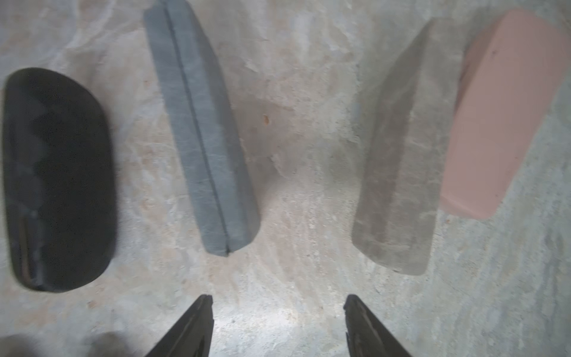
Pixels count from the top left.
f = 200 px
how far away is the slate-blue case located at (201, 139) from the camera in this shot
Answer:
About 132 millimetres
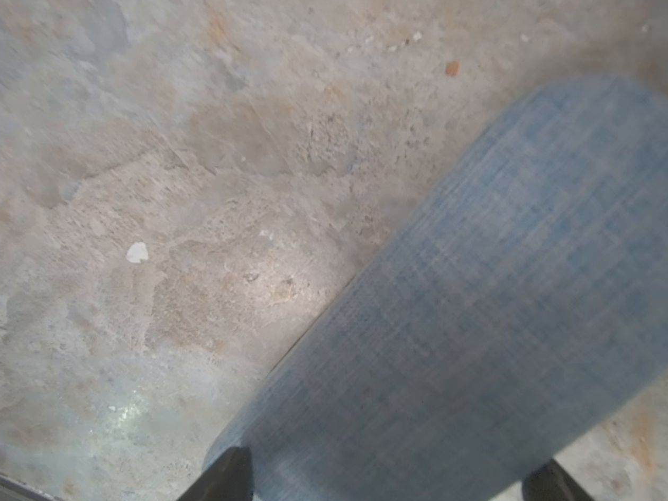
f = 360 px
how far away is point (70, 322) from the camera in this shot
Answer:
About 163 millimetres
